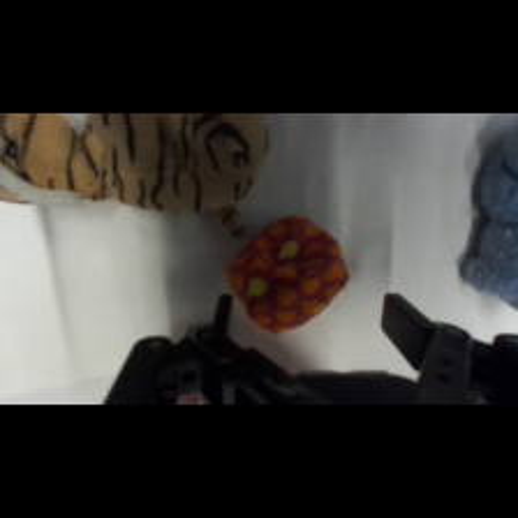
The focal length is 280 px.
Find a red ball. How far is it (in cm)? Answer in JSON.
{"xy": [287, 274], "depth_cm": 15.1}
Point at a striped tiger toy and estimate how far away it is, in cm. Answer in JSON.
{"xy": [139, 156], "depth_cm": 12.0}
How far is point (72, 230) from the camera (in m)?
0.18
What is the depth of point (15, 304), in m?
0.18
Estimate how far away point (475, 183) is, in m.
0.20
